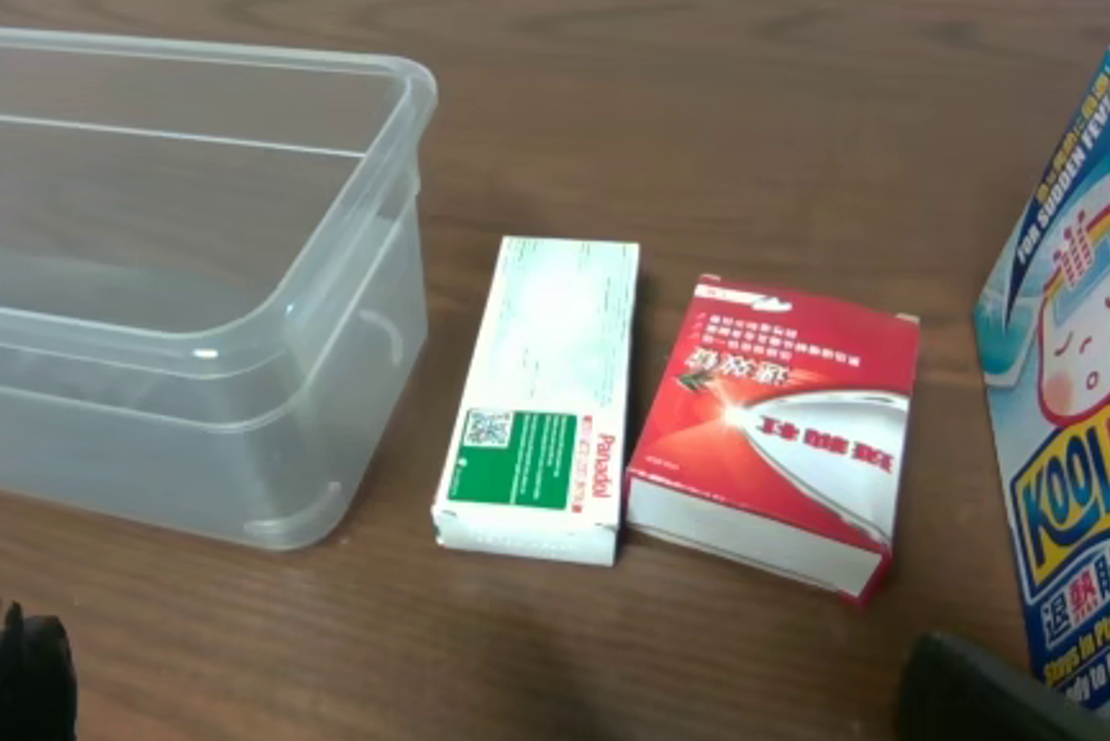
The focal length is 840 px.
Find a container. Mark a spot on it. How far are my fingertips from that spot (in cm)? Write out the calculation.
Where the fingertips would meet: at (480, 691), depth ≈ 9.5 cm
Container: at (47, 244), depth ≈ 36.2 cm
Ahead = object depth − fingertip depth = 36.2 − 9.5 = 26.7 cm
Right of the fingertips ≈ -19.0 cm
Down from the fingertips ≈ -9.7 cm
Total distance = √(ahead² + right² + down²) = √(26.7² + (-19.0)² + (-9.7)²) = 34.2 cm
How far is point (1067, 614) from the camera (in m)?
0.203
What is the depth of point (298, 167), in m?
0.298
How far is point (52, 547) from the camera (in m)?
0.260
